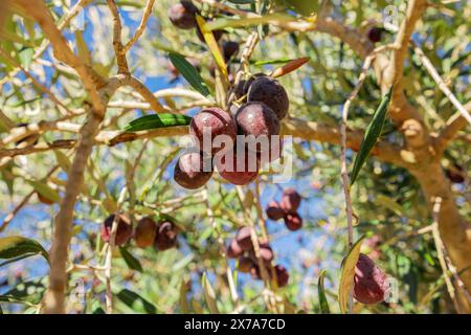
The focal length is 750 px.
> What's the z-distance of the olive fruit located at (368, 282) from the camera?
31.7 centimeters
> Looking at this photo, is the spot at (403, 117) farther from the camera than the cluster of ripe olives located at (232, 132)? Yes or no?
yes
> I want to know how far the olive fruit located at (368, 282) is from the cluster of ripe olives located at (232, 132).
8.6 centimeters
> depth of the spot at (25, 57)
45.7 centimeters
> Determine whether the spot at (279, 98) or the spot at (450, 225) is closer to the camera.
the spot at (279, 98)
